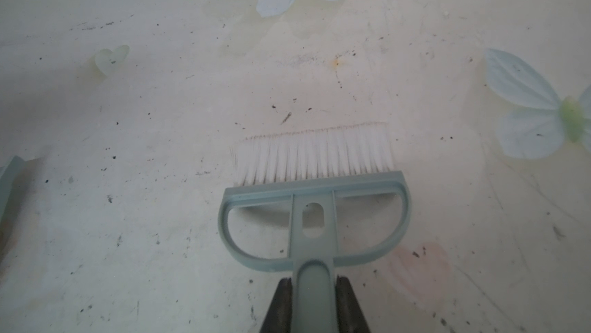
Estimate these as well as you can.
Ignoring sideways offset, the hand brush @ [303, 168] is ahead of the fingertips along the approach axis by 3 in.
